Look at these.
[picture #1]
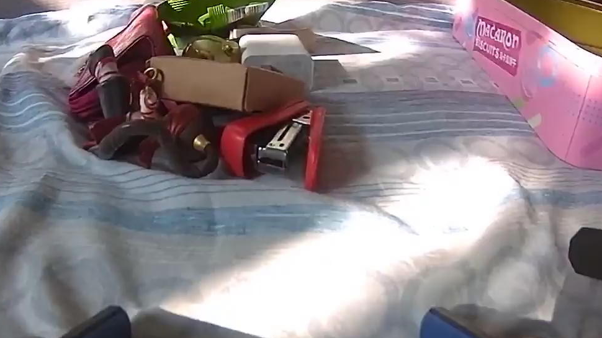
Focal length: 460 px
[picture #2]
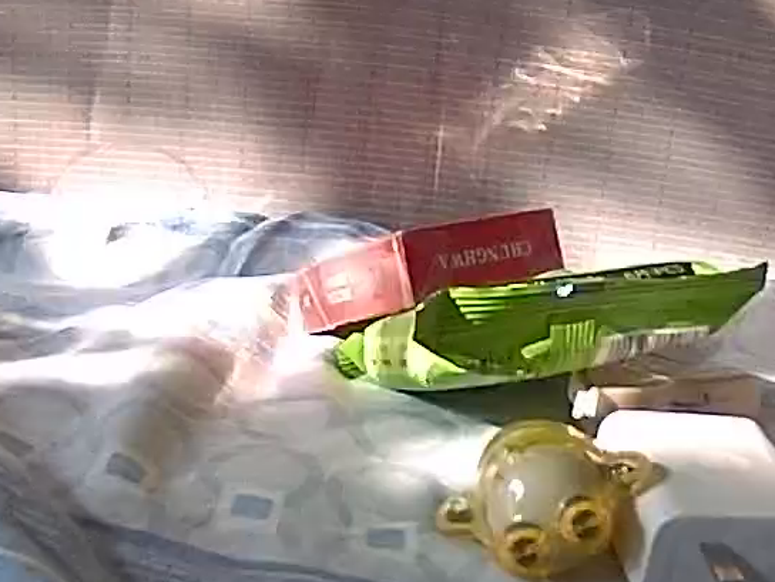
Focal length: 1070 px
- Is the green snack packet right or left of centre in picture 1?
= left
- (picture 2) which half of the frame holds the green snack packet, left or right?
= right
